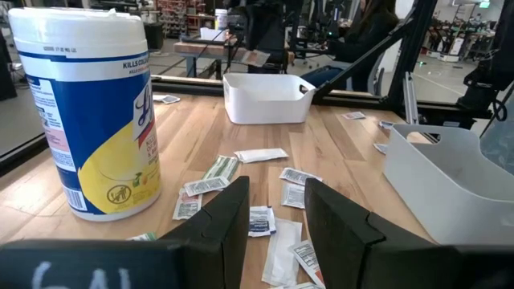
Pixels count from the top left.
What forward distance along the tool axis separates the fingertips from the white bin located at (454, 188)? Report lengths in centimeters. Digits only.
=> 14.4
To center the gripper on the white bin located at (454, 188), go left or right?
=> right
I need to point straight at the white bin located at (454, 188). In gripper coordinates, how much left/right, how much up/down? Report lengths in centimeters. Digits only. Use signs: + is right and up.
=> (19.4, -7.8)
